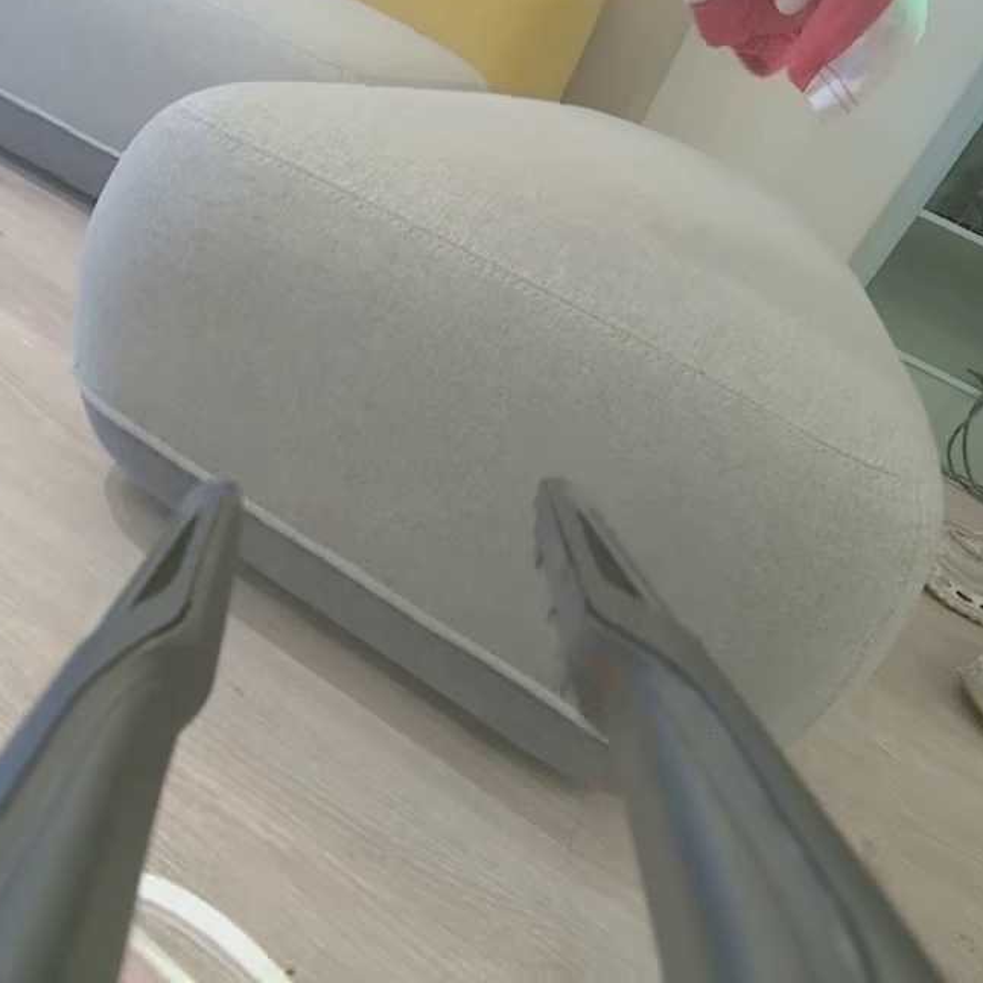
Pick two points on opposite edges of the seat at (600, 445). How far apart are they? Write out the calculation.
Physical size ≈ 57.0 cm
Endpoints: (140, 133), (891, 643)
Apparent size = √((891 − 140)² + (643 − 133)²) = 908 px
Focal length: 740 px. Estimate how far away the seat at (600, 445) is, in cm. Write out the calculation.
Depth = focal length × physical size / apparent size = 740 × 57.0 / 908 = 46.5 cm
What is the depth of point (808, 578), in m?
0.402
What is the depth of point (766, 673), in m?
0.423
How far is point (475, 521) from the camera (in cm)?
46.3
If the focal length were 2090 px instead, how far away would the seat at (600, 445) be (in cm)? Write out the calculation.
Depth = focal length × physical size / apparent size = 2090 × 57.0 / 908 = 131.2 cm
